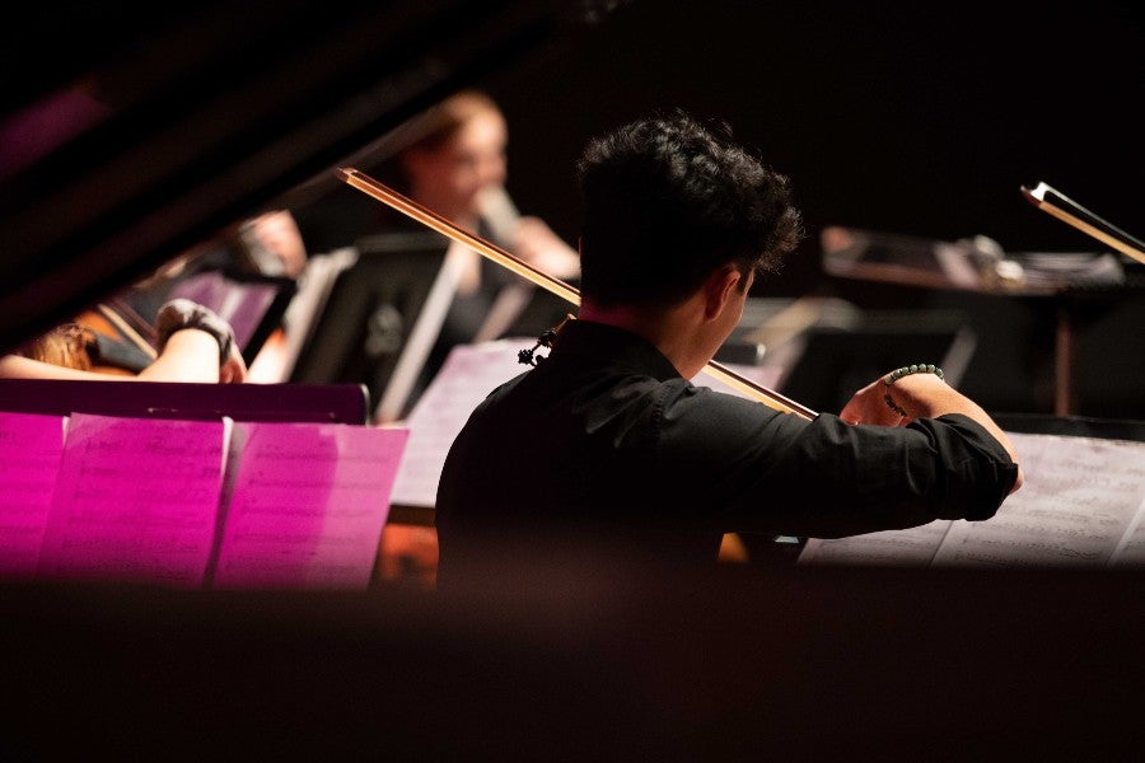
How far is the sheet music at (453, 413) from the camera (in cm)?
802.5
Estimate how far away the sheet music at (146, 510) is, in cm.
750.4
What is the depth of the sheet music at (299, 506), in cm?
754.1
